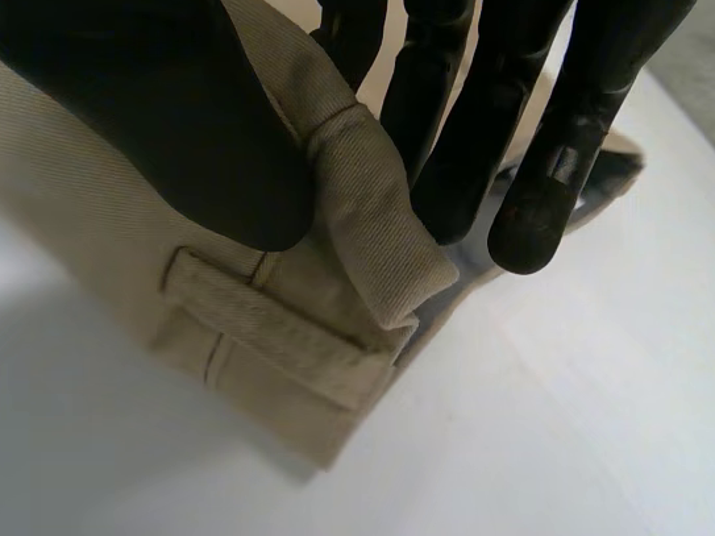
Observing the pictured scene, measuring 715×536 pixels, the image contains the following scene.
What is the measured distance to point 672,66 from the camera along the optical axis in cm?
59.8

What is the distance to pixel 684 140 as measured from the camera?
1.866 feet

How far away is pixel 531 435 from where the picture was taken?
0.204 m

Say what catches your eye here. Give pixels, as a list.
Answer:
- waistband (343, 198)

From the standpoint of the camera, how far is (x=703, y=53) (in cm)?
57.5

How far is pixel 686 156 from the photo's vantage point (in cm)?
54.2

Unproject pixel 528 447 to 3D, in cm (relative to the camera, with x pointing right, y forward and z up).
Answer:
(6.6, 20.1, -6.9)

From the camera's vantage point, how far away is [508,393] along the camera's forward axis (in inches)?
8.19

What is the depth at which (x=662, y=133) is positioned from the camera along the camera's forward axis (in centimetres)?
54.2

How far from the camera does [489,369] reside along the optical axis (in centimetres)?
20.8

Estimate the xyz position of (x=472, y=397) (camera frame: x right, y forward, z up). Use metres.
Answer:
(0.044, 0.198, -0.049)
